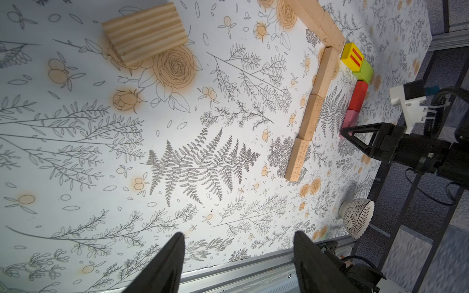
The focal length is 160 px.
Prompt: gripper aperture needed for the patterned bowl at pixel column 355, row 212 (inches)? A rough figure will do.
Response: About 4 inches

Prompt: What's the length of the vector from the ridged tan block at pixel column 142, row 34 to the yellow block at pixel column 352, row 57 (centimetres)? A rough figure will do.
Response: About 35 centimetres

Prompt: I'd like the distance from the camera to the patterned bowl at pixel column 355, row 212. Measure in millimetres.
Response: About 441 millimetres

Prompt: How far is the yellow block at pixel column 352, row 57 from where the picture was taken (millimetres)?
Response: About 310 millimetres

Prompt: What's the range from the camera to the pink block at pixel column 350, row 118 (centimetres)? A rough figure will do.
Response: About 37 centimetres

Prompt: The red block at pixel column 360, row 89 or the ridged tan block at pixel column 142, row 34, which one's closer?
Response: The ridged tan block

